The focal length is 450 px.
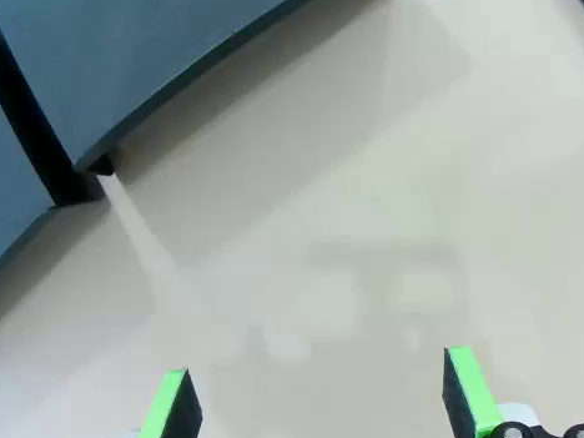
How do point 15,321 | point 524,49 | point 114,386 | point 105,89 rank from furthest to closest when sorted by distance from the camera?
point 15,321, point 114,386, point 524,49, point 105,89

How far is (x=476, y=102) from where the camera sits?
0.244 m

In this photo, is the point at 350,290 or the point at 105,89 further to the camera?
the point at 350,290

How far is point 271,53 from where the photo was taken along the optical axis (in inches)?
10.76

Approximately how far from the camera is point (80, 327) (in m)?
0.273

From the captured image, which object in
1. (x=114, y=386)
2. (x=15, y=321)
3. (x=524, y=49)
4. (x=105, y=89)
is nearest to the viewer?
(x=105, y=89)

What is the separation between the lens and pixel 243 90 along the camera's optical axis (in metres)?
0.273

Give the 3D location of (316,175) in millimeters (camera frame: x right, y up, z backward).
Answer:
(14, 25, -256)

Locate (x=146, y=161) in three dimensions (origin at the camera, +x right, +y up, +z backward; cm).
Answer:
(-9.3, 3.7, -27.9)

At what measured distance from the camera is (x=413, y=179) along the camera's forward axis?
0.805 feet

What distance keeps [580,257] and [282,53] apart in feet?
0.710

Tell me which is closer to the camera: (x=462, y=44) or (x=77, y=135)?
(x=77, y=135)

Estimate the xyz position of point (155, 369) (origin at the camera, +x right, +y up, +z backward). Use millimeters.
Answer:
(-84, -91, -259)

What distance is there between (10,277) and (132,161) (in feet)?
0.435

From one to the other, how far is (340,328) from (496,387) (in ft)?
0.308

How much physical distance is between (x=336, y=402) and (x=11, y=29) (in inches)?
11.30

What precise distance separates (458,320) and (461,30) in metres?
0.174

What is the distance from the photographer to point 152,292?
26.6 centimetres

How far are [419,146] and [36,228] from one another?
0.219 metres

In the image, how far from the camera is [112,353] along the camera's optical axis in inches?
10.47

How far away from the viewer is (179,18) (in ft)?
0.684

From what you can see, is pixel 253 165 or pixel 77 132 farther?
pixel 253 165

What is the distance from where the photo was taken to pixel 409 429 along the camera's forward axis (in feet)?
0.740
